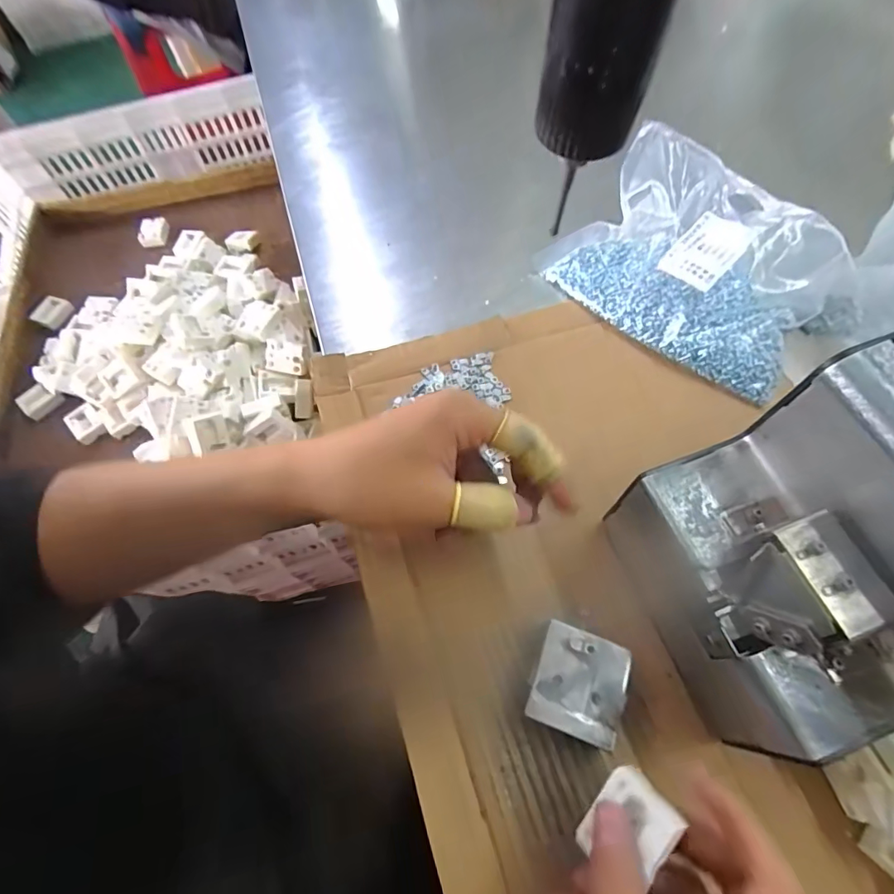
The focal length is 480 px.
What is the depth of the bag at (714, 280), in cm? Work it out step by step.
Edges: (620, 166), (849, 299)
Actual size ~ 19.3 cm
Size in pixels = sqrt((849 - 620)**2 + (299 - 166)**2) = 265 px
Distance = focal length * actual size / size in pixels = 480 * 19.3 / 265 = 35.0 cm
